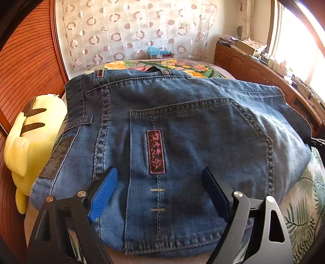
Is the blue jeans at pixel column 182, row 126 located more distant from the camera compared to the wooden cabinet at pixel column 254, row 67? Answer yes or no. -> No
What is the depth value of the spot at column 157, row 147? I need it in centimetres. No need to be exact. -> 13 cm
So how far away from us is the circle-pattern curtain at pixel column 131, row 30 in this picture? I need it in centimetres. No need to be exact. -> 125 cm
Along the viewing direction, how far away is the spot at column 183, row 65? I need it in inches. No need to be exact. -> 41 in
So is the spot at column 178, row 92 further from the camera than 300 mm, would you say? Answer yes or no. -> No
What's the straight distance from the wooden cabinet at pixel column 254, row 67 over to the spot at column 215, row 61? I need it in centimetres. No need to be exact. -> 85 cm
